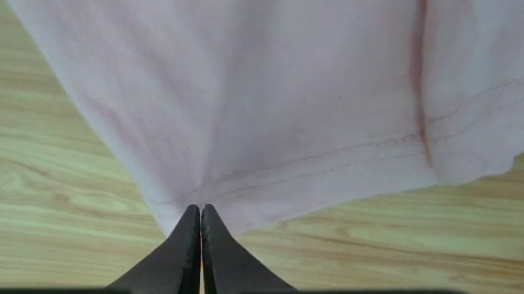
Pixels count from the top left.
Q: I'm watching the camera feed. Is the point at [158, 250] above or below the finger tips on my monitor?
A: below
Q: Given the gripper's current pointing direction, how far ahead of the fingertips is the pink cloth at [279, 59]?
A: 26 mm
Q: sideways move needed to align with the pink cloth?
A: right: 24 mm
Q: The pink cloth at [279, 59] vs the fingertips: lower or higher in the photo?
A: higher
